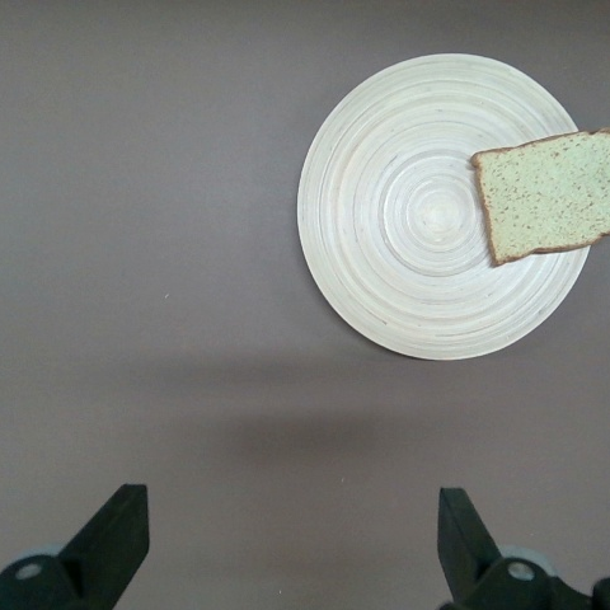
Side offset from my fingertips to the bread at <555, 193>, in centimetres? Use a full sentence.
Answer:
The lateral offset of the bread at <555, 193> from the gripper fingertips is 23.2 centimetres to the right.
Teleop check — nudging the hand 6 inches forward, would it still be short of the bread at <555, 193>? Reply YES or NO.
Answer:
YES
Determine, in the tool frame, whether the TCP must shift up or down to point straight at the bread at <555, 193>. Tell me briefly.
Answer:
It's up.
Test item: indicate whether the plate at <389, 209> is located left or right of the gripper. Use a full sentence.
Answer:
Relative to the gripper, the plate at <389, 209> is on the right.
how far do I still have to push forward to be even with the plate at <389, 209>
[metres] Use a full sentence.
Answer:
The fingertips would come level with the plate at <389, 209> after a forward move of 0.364 metres.
